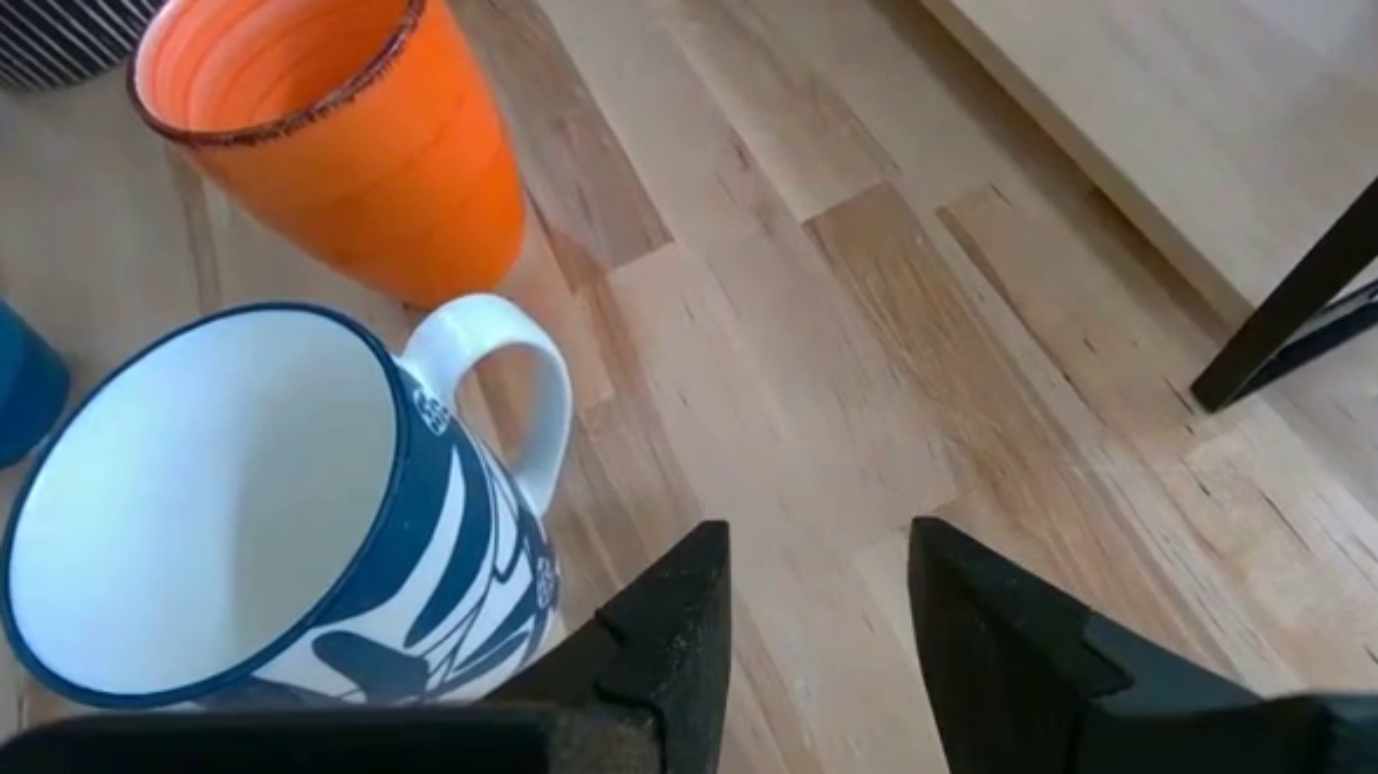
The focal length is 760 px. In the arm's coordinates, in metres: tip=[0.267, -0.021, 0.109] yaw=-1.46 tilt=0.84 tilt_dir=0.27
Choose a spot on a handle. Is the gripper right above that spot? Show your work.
Handle: pixel (476, 324)
Going straight down, the gripper lands at: (869, 675)
Gap right in the image: about -0.077 m
Gap up in the image: about 0.063 m
Image right, in the arm's axes = (cos(yaw), sin(yaw)) = (cos(-1.46), sin(-1.46)) = (0.111, -0.994)
Image up, in the arm's axes = (-sin(yaw), cos(yaw)) = (0.994, 0.111)
Move = gap right * image right + gap up * image up = -0.077 * (0.111, -0.994) + 0.063 * (0.994, 0.111) = (0.054, 0.084) m
New position = tip + move = (0.267, -0.021) + (0.054, 0.084) = (0.321, 0.063) m
Distance to move = sqrt(0.054^2 + 0.084^2) = 0.100 m
Lined up (within 0.02 m)? 0.100 >= 0.02, so no
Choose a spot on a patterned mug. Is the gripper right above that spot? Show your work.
Patterned mug: pixel (275, 550)
Going straight down, the gripper lands at: (869, 675)
Gap right in the image: about -0.131 m
Gap up in the image: about 0.020 m
Image right, in the arm's axes = (cos(yaw), sin(yaw)) = (cos(-1.46), sin(-1.46)) = (0.111, -0.994)
Image up, in the arm's axes = (-sin(yaw), cos(yaw)) = (0.994, 0.111)
Move = gap right * image right + gap up * image up = -0.131 * (0.111, -0.994) + 0.020 * (0.994, 0.111) = (0.005, 0.132) m
New position = tip + move = (0.267, -0.021) + (0.005, 0.132) = (0.272, 0.111) m
Distance to move = sqrt(0.005^2 + 0.132^2) = 0.132 m
Lined up (within 0.02 m)? 0.132 >= 0.02, so no
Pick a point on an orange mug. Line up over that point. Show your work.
Orange mug: pixel (296, 80)
Going straight down, the gripper lands at: (869, 675)
Gap right in the image: about -0.173 m
Gap up in the image: about 0.182 m
Image right, in the arm's axes = (cos(yaw), sin(yaw)) = (cos(-1.46), sin(-1.46)) = (0.111, -0.994)
Image up, in the arm's axes = (-sin(yaw), cos(yaw)) = (0.994, 0.111)
Move = gap right * image right + gap up * image up = -0.173 * (0.111, -0.994) + 0.182 * (0.994, 0.111) = (0.162, 0.192) m
New position = tip + move = (0.267, -0.021) + (0.162, 0.192) = (0.429, 0.171) m
Distance to move = sqrt(0.162^2 + 0.192^2) = 0.251 m
Lined up before moving (within 0.02 m)? 0.251 >= 0.02, so no
